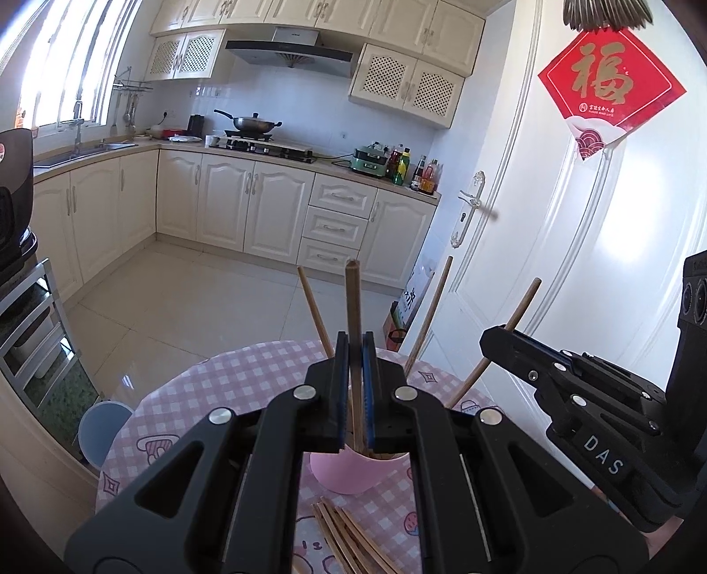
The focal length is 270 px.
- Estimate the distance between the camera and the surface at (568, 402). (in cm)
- 6.7 cm or so.
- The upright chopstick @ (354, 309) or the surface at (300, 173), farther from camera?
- The surface at (300, 173).
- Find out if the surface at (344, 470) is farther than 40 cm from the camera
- no
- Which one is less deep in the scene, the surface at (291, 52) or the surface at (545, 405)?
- Pretty sure it's the surface at (545, 405).
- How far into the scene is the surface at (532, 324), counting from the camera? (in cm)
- Maybe 48.6 cm.
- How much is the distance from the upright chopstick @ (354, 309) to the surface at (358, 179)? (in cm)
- The distance is about 164.3 cm.
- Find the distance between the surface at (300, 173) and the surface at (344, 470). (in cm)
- Somewhere around 166.3 cm.
